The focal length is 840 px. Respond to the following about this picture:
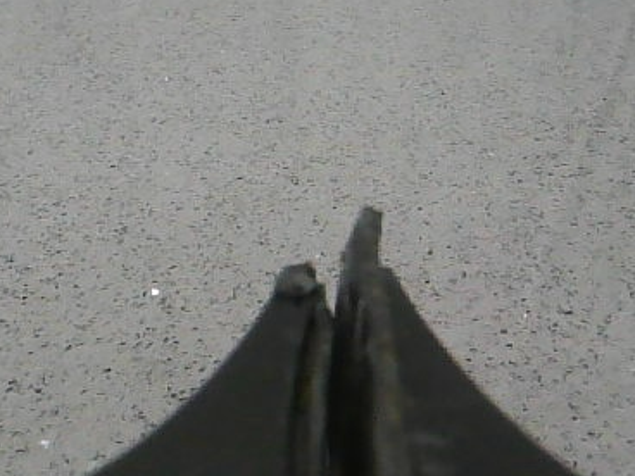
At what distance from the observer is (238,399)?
3.32 inches

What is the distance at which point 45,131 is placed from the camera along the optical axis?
0.477m

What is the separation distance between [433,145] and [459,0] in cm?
21.2

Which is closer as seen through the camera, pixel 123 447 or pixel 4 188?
pixel 123 447

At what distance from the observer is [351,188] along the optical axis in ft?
1.387

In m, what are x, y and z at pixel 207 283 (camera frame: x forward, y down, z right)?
(0.370, 0.019, -0.047)

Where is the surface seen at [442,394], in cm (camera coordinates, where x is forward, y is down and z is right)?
(8.6, 1.5, 1.2)

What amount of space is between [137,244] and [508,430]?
0.328m

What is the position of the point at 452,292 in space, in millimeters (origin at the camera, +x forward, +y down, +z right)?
(361, 23, 57)

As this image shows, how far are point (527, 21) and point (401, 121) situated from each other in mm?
172

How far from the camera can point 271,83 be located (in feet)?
1.691

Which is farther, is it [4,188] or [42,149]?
[42,149]

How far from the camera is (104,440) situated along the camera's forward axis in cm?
30.7

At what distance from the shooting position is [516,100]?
0.490 m

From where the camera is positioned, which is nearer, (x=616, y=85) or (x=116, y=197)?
(x=116, y=197)

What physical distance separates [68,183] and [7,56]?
0.560ft

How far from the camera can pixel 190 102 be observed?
0.500 m

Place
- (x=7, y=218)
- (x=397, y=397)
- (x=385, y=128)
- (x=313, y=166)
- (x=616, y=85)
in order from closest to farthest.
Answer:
(x=397, y=397)
(x=7, y=218)
(x=313, y=166)
(x=385, y=128)
(x=616, y=85)

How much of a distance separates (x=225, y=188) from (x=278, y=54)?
6.18 inches

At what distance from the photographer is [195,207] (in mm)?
415

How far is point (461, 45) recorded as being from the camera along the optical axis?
554 mm

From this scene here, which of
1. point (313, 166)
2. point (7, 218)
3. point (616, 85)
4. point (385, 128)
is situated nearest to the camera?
point (7, 218)

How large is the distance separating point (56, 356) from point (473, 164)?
0.223m
